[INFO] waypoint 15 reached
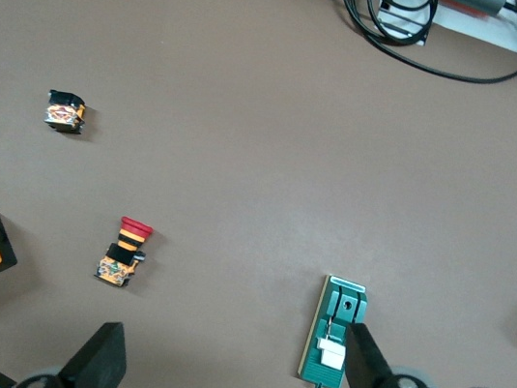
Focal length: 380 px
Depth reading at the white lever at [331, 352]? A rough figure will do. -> 39 centimeters
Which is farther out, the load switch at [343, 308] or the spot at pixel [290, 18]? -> the spot at pixel [290, 18]
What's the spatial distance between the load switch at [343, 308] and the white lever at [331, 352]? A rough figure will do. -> 5 centimeters
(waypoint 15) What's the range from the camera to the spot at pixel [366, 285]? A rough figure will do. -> 45 centimeters
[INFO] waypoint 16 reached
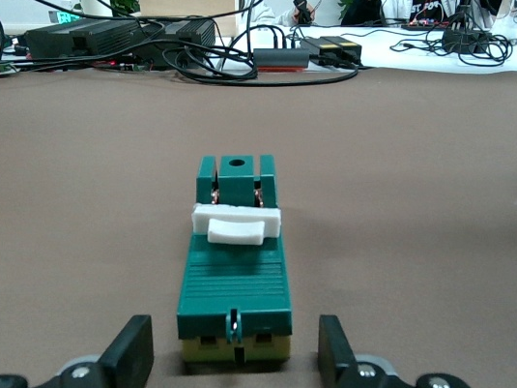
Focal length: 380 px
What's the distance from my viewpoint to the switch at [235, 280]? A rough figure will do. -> 15 centimeters
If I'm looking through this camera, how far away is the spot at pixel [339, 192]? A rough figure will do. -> 27 centimeters
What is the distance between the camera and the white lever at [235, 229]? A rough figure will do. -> 16 centimeters
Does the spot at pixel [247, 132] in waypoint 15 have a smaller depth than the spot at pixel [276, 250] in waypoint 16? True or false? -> false
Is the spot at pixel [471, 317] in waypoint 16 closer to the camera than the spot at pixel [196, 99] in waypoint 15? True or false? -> true
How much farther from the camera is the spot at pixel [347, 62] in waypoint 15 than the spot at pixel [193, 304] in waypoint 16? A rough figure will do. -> 38 centimeters
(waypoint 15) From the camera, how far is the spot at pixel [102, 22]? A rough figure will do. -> 52 centimeters
